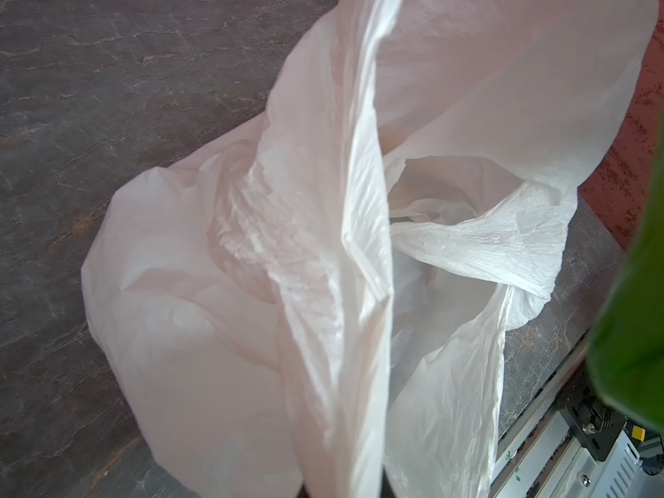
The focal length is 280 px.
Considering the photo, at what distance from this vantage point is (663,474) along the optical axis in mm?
327

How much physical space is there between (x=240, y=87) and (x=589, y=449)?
58.4 cm

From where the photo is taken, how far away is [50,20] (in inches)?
12.85

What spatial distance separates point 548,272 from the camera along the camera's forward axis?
6.61 inches

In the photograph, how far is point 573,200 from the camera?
158 mm

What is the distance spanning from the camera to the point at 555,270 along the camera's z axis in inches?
6.73

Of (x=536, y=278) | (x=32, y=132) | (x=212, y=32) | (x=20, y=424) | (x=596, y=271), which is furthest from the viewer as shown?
(x=596, y=271)

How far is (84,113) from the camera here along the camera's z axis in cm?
29.6

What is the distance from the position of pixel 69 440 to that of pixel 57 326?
7.7 centimetres

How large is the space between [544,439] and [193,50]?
0.611 metres

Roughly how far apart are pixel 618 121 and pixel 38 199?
1.353ft

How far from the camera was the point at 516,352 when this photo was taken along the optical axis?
0.337 meters

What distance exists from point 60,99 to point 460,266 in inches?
15.83

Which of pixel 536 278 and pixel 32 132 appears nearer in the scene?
pixel 536 278

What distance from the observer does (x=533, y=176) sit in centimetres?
14.4

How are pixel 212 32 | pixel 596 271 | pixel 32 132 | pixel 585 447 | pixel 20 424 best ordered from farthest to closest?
pixel 596 271, pixel 212 32, pixel 585 447, pixel 32 132, pixel 20 424

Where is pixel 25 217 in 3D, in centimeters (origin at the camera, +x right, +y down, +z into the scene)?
(-25.6, -2.5, 24.7)

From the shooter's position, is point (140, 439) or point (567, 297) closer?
point (140, 439)

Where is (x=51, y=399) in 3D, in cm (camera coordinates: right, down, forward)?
(-19.9, 10.0, 20.9)

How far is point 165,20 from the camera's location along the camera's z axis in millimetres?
374

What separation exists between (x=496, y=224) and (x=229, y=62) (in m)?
0.387

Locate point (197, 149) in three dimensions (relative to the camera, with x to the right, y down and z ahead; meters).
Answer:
(-0.148, -0.103, 0.316)

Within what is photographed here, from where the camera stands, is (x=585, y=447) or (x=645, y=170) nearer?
(x=585, y=447)
